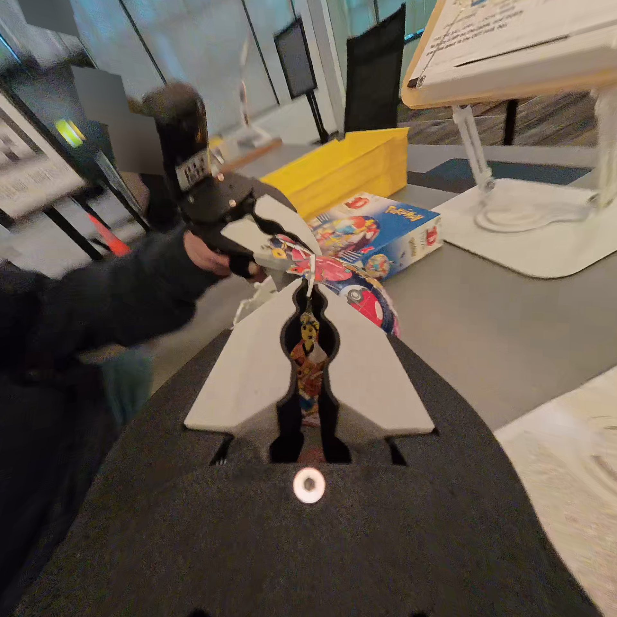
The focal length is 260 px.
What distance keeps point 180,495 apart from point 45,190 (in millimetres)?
878

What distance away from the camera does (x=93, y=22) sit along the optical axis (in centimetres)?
329.4

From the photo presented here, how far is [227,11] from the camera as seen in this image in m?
3.66

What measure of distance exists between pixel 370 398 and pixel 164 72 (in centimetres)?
550.1

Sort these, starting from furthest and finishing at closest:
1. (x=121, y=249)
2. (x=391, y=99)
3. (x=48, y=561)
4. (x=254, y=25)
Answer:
(x=254, y=25) → (x=121, y=249) → (x=391, y=99) → (x=48, y=561)

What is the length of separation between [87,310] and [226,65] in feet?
17.29

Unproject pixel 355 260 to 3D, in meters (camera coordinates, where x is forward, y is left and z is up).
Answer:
(0.315, -0.057, 0.058)

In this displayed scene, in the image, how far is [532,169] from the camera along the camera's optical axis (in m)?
0.41

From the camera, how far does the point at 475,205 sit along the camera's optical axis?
0.39m

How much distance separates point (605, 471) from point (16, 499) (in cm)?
45.6

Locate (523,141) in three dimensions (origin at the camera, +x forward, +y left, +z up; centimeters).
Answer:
(202.2, -168.3, 130.6)

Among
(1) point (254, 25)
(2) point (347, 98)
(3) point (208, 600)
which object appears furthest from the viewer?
(1) point (254, 25)

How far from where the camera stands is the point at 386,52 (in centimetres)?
104.5

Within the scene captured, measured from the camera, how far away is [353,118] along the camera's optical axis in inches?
53.14

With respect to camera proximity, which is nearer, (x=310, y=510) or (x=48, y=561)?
(x=310, y=510)

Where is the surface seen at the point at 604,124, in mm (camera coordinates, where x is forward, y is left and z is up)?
(217, -248, 155)

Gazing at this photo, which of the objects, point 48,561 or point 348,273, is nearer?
point 348,273

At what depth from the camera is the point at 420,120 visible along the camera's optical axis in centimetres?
348.7

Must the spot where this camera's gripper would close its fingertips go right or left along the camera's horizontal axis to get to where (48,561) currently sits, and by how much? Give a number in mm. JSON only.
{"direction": "left", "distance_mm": 236}

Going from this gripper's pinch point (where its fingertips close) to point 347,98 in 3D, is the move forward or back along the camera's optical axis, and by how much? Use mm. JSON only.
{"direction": "forward", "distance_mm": 1212}

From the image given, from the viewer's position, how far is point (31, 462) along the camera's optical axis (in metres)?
0.26

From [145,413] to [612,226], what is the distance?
43.3cm

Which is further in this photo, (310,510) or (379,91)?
(379,91)

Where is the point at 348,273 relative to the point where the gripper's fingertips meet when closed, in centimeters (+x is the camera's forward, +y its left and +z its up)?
(2.0, -2.6, 0.9)

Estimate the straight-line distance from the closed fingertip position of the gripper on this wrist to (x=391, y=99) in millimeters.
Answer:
1286

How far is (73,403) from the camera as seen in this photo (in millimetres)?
350

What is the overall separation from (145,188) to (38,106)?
1.95m
